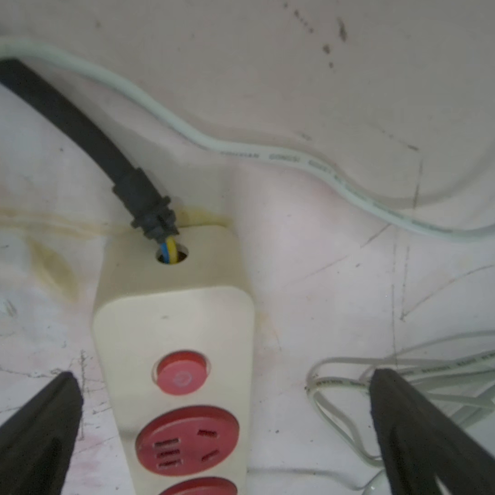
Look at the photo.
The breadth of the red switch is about 0.016 metres.
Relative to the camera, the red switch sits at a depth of 0.099 metres.
